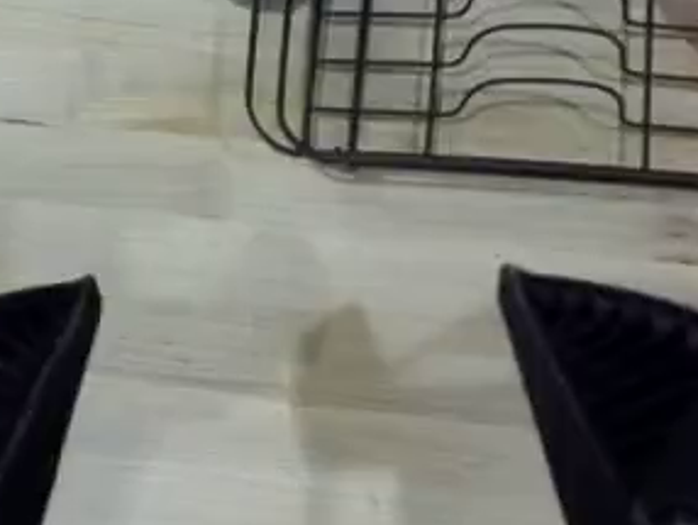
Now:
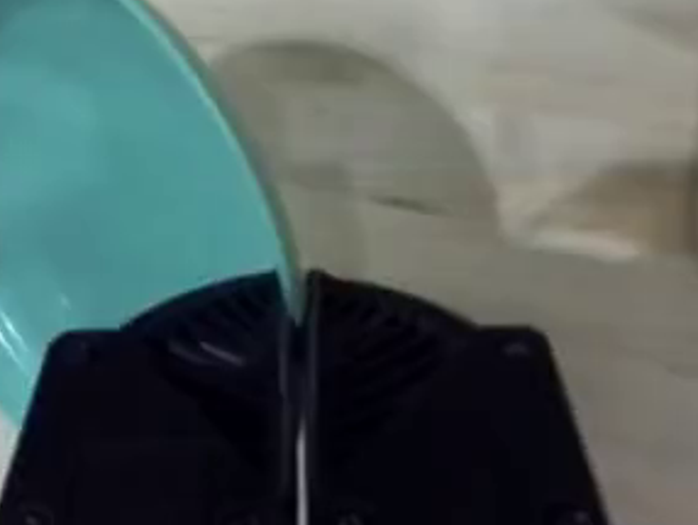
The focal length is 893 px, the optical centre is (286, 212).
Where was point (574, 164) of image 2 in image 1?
[134, 83]
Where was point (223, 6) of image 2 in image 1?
out of view
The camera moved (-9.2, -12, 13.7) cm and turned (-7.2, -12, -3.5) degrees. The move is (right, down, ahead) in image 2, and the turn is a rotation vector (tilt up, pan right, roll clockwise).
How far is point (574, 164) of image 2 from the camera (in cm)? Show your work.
Same point in image 1: (134, 83)
Lens distortion: small
Corrected for the turn = (134, 83) rotated by (7.2, 12, 3.5) degrees = (333, -36)
Disparity in x = 333 - 574 = -241 px
Pixels from centre = 333 - 286 = 47 px
Depth = (focal length * move right - pixels from centre * move ahead) / disparity = (893 * (-9.2) - 47 * 13.7) / (-241) = (-8215.6 - 643.9) / (-241) = -8859.5 / (-241) = 36.8 cm
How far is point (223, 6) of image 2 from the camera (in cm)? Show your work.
Same point in image 1: out of view, so can't triangulate
Depth by eye ~ 42.1 cm
